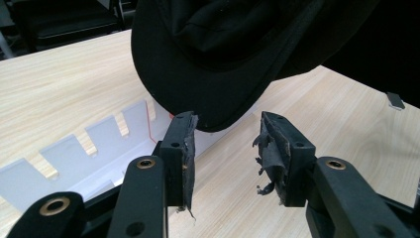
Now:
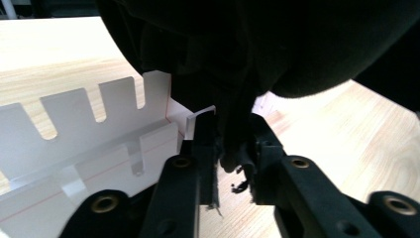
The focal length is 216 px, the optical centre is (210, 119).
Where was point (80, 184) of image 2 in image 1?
hidden
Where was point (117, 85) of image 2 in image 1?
[100, 124]
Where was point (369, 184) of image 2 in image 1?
hidden
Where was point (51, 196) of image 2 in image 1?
hidden
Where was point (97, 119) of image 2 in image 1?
[88, 152]
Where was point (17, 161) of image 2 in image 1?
[29, 199]
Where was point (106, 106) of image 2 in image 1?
[94, 142]
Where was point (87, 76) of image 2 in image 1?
[78, 108]
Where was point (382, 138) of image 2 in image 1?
[352, 124]
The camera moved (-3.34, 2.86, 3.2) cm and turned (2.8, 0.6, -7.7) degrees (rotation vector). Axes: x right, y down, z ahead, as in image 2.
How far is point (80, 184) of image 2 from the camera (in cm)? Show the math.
In image 1: hidden, so can't triangulate
Depth by eye: about 12.4 cm
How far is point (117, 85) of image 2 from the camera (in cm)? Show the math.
In image 1: (100, 124)
Lens distortion: small
Corrected for the turn = (100, 124) rotated by (-2.8, -0.6, 7.7) degrees = (97, 120)
Disparity in y = 120 - 85 = 35 px
Pixels from centre = 120 - 119 = 1 px
Depth = (focal length * move down - pixels from centre * move ahead) / disparity = (216 * 2.86 - 1 * 3.2) / 35 = (617.76 - 3.2) / 35 = 614.56 / 35 = 17.6 cm
